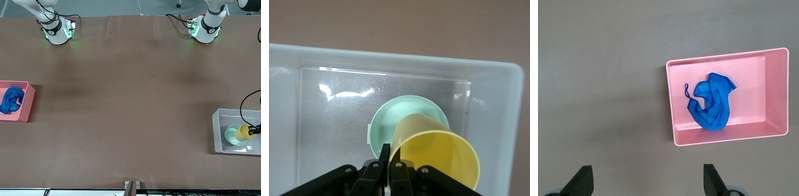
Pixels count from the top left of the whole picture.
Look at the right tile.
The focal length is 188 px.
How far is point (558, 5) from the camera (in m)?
0.56
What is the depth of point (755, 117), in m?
0.62
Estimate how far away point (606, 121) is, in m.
0.63
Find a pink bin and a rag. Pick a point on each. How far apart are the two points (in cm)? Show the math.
Pink bin: at (775, 89), depth ~ 54.9 cm
Rag: at (712, 107), depth ~ 58.0 cm
Gap across the image ~ 18.9 cm
Depth gap = 58.0 - 54.9 = 3.1 cm
Distance = sqrt(gap across the image**2 + depth gap**2) = sqrt(18.9**2 + 3.1**2) = 19.2 cm
